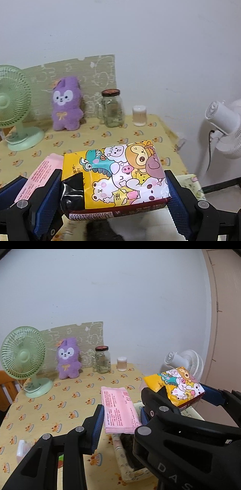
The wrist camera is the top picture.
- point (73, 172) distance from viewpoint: 10.2 centimeters
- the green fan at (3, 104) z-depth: 39.7 centimeters
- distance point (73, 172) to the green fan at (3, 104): 45.2 centimeters
